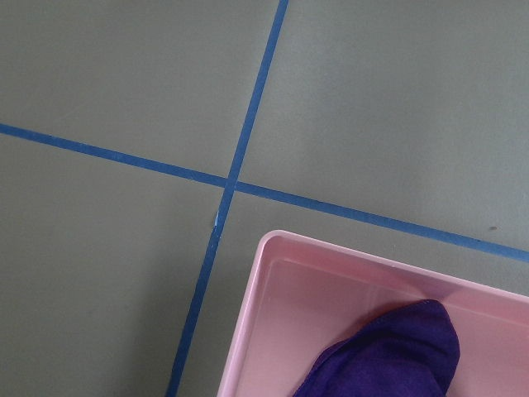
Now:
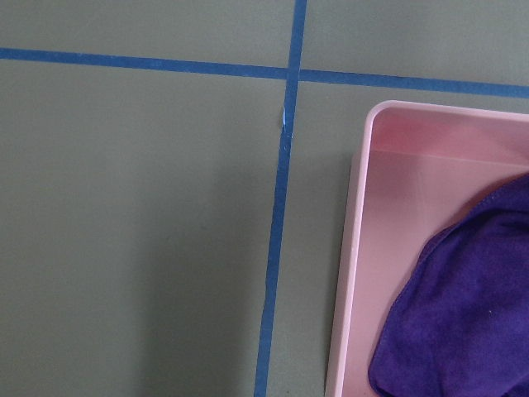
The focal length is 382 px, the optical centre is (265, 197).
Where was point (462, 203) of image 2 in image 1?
[357, 320]
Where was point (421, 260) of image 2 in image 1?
[314, 368]
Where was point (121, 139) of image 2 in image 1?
[71, 215]
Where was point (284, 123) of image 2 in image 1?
[216, 225]
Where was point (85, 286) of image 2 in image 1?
[4, 346]
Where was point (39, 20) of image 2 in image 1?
[27, 104]
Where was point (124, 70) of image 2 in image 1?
[88, 157]
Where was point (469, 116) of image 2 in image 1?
[342, 253]
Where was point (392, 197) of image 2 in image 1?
[297, 305]
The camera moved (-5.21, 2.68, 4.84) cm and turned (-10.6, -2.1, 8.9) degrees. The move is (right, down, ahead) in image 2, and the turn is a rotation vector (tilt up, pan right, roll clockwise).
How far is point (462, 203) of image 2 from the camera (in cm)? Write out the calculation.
In image 1: (357, 320)
Lens distortion: small
Corrected for the turn = (357, 320) rotated by (10.6, 2.1, -8.9) degrees = (380, 231)
Parallax in x = 380 - 462 = -82 px
Pixels from centre = 380 - 265 = 115 px
Depth = (focal length * move right - pixels from centre * move ahead) / parallax = (382 * (-5.21) - 115 * 4.84) / (-82) = (-1990.22 - 556.6) / (-82) = -2546.82 / (-82) = 31.1 cm
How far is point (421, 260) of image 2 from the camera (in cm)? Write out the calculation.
In image 1: (314, 368)
Lens distortion: small
Corrected for the turn = (314, 368) rotated by (10.6, 2.1, -8.9) degrees = (344, 280)
Parallax in x = 344 - 421 = -77 px
Pixels from centre = 344 - 265 = 79 px
Depth = (focal length * move right - pixels from centre * move ahead) / parallax = (382 * (-5.21) - 79 * 4.84) / (-77) = (-1990.22 - 382.36) / (-77) = -2372.58 / (-77) = 30.8 cm
